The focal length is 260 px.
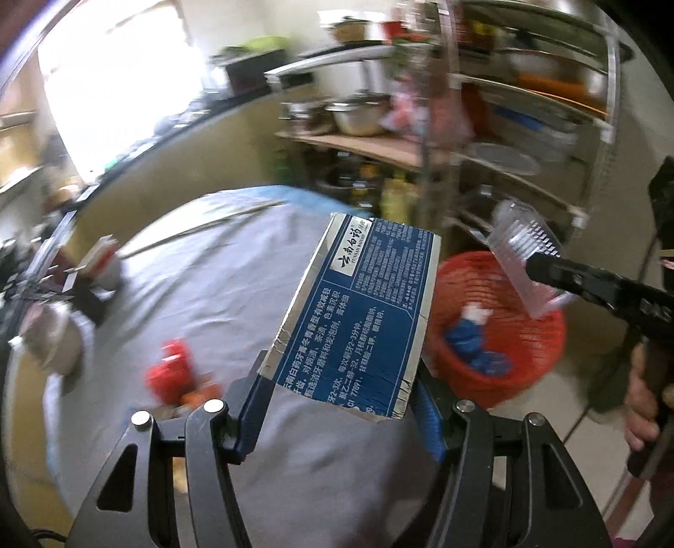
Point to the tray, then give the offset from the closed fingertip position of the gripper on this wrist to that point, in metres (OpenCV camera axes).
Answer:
[522, 249], offset (0.125, -0.062, 0.009)

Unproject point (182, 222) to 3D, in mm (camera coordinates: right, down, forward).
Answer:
(-397, -172, 565)

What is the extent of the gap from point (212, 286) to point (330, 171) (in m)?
0.880

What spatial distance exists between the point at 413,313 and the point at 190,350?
32.5 cm

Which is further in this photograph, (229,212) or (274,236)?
(229,212)

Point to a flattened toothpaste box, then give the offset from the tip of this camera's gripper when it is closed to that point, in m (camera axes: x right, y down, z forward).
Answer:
(358, 312), offset (0.009, -0.026, -0.032)

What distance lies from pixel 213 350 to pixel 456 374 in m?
0.317

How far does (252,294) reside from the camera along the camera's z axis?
356 millimetres

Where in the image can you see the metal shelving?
[530,94]

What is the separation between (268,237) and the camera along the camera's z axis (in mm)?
434

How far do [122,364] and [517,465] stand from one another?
19.78 inches

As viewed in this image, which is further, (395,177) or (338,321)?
(395,177)

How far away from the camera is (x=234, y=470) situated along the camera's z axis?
0.678 ft

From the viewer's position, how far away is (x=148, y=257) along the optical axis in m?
0.500

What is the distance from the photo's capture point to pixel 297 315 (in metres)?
0.096

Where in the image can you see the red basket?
(506, 333)

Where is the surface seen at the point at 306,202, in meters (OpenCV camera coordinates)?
(-0.059, -0.168, 0.482)

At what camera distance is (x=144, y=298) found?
0.407 metres

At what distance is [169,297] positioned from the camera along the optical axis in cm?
39.1

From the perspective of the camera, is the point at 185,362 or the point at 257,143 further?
the point at 257,143

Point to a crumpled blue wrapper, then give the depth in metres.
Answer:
[476, 350], 0.378 metres

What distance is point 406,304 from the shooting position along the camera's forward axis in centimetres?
10.2
